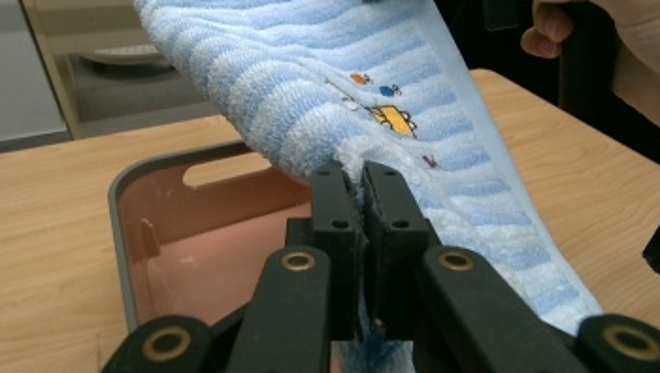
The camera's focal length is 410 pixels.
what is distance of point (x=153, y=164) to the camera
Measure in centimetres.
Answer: About 30.7 centimetres from the camera.
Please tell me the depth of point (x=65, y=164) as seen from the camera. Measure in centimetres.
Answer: It's 42.1 centimetres away.
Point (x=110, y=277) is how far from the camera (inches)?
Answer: 12.7 inches or so.
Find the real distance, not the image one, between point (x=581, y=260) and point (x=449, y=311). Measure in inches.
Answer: Around 15.8 inches, point to point.
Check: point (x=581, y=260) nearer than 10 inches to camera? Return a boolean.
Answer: False
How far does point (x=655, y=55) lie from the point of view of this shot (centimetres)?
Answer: 16.7 centimetres or so.
